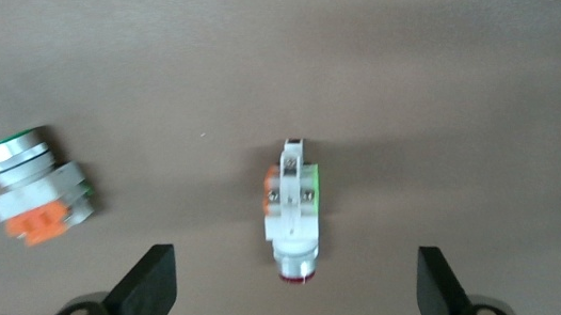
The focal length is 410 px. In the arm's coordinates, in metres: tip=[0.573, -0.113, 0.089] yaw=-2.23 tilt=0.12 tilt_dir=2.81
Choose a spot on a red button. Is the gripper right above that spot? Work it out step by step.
Red button: pixel (292, 213)
Where the gripper would land: (299, 204)
Offset right in the image ≈ -0.004 m
Offset up in the image ≈ -0.005 m
Image right, in the arm's axes = (cos(yaw), sin(yaw)) = (cos(-2.23), sin(-2.23)) = (-0.612, -0.790)
Image up, in the arm's axes = (-sin(yaw), cos(yaw)) = (0.790, -0.612)
Move = offset right × image right + offset up × image up = -0.004 × (-0.612, -0.790) + (-0.005) × (0.790, -0.612) = (-0.002, 0.006) m
Goal = tip + move = (0.573, -0.113) + (-0.002, 0.006) = (0.571, -0.107) m
Length of the move = √((-0.002)² + 0.006²) = 0.006 m
Lined up (within 0.02 m)? 0.006 < 0.02, so yes
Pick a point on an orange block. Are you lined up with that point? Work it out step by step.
Orange block: pixel (41, 221)
Where the gripper would land: (299, 204)
Offset right in the image ≈ -0.149 m
Offset up in the image ≈ -0.010 m
Image right, in the arm's axes = (cos(yaw), sin(yaw)) = (cos(-2.23), sin(-2.23)) = (-0.612, -0.790)
Image up, in the arm's axes = (-sin(yaw), cos(yaw)) = (0.790, -0.612)
Move = offset right × image right + offset up × image up = -0.149 × (-0.612, -0.790) + (-0.010) × (0.790, -0.612) = (0.083, 0.124) m
Goal = tip + move = (0.573, -0.113) + (0.083, 0.124) = (0.656, 0.011) m
Length of the move = √(0.083² + 0.124²) = 0.149 m
Lined up (within 0.02 m)? 0.149 ≥ 0.02, so no
